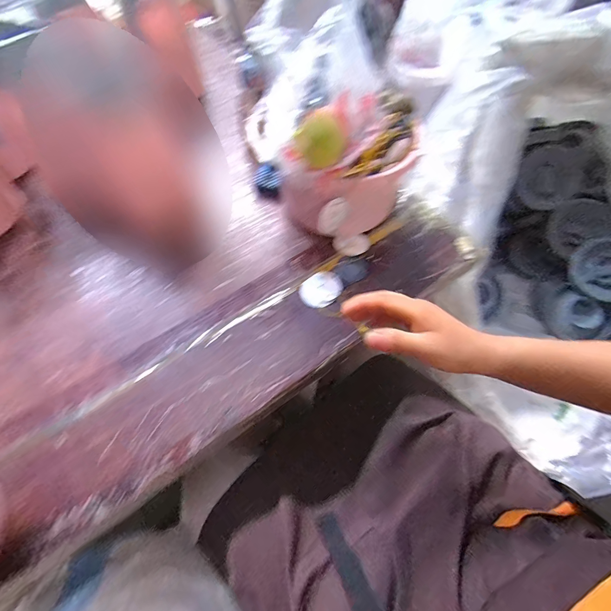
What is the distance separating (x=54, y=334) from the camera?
0.473 meters

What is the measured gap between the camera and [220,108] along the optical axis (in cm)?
78.9

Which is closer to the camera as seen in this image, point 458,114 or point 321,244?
point 321,244

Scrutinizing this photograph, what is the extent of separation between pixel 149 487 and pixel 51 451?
0.413 feet

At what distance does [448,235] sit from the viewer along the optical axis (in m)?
0.558

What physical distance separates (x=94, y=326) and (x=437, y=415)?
52.8cm

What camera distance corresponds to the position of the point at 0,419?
40.6cm

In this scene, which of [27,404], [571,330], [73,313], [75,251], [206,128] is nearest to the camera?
[27,404]

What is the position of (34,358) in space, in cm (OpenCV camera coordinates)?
(-37.5, 7.4, 45.3)

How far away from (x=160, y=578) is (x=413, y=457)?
43.9cm

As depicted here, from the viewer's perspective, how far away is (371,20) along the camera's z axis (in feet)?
5.384

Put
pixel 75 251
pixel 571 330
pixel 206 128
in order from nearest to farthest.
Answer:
pixel 75 251 < pixel 206 128 < pixel 571 330

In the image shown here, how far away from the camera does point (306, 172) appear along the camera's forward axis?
0.433m

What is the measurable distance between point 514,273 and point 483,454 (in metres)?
0.512

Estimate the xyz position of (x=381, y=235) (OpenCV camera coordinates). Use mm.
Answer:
(132, -122, 569)

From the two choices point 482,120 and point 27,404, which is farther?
point 482,120

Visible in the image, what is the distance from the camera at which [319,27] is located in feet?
1.257

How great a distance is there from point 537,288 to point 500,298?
79 millimetres

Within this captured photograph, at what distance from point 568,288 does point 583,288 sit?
27mm

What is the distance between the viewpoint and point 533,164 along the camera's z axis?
0.721 m

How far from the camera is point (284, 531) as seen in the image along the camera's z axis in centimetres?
43.5

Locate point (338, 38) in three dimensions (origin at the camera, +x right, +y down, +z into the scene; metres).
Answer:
(0.040, -0.321, 0.392)

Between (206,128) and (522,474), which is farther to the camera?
(206,128)
